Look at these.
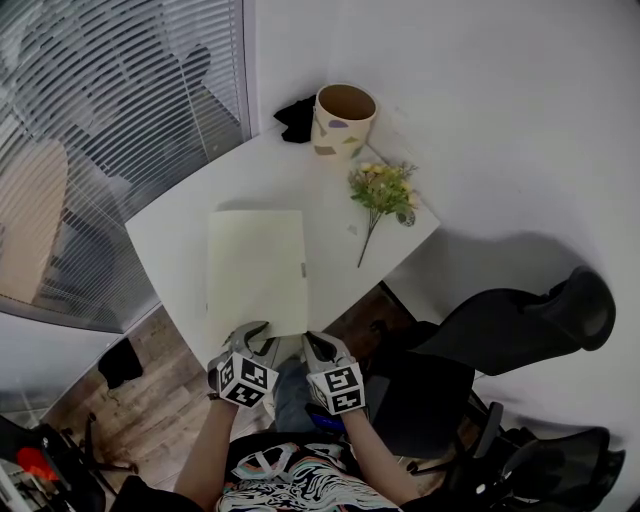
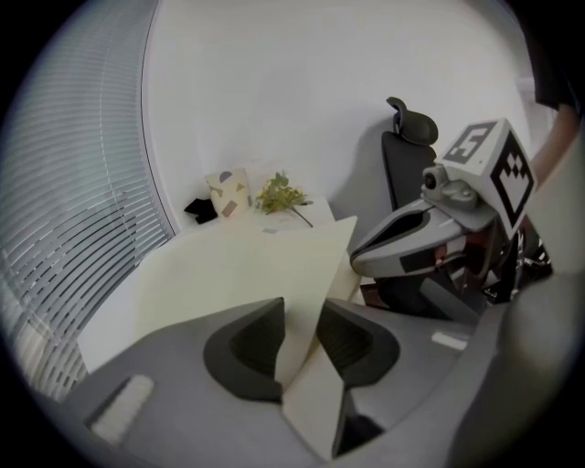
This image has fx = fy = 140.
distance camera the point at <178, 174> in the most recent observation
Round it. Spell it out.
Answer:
forty-five centimetres
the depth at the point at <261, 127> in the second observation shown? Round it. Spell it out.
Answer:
fifty centimetres
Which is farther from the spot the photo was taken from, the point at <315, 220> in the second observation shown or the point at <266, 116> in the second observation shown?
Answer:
the point at <266, 116> in the second observation shown
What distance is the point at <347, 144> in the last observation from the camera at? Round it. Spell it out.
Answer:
fifty-one centimetres
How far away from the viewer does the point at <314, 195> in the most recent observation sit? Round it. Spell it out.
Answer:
sixty-four centimetres
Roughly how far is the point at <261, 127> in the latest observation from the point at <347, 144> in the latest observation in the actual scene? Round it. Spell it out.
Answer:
thirty-eight centimetres
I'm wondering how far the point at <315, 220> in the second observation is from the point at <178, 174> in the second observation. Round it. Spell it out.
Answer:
fifty-eight centimetres
